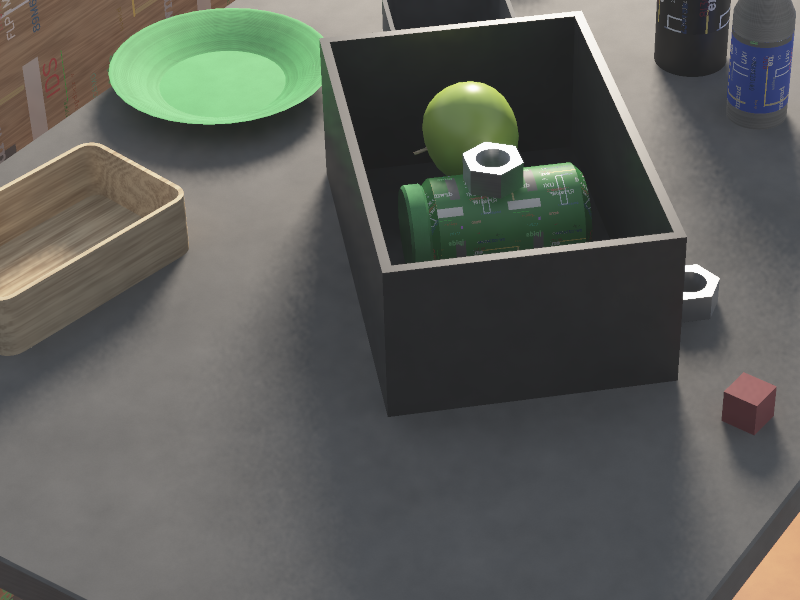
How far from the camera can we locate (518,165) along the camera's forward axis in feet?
5.079

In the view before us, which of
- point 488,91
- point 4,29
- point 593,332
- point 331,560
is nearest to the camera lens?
point 331,560

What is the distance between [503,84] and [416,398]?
32.1cm

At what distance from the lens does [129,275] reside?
159.9 cm

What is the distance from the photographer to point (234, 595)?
1.350m

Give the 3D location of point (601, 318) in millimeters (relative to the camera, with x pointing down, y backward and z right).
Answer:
(12, -1461, 133)

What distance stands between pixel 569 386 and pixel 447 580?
0.196 meters

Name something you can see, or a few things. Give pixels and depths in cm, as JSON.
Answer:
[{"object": "plate", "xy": [218, 66], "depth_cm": 184.1}, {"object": "nut", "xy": [492, 170], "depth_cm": 154.3}]

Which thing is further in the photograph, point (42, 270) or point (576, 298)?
point (42, 270)

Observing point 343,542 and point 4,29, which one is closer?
point 343,542

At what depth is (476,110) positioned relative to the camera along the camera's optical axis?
158.5cm

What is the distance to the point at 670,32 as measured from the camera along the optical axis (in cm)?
180.0

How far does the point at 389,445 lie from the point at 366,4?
1.926 ft

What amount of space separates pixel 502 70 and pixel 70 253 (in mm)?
354

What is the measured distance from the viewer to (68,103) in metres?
1.991

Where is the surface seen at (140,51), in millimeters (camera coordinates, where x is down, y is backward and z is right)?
(-207, -1840, -216)

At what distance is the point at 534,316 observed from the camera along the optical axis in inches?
57.10

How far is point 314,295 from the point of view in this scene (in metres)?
1.591
